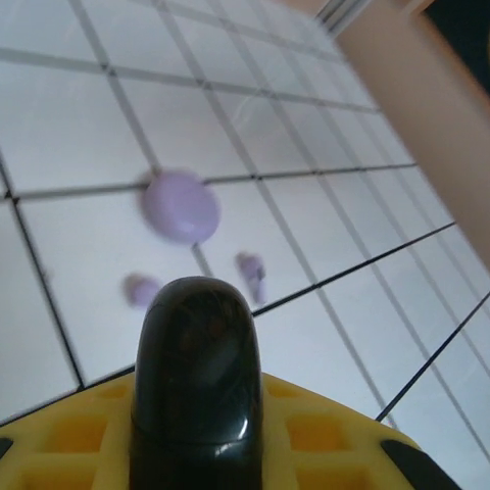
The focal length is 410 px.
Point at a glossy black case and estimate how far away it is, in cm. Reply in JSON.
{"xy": [193, 378], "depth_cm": 6.0}
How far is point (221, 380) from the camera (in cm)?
6.1
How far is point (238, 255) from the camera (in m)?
0.275
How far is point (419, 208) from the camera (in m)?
0.516
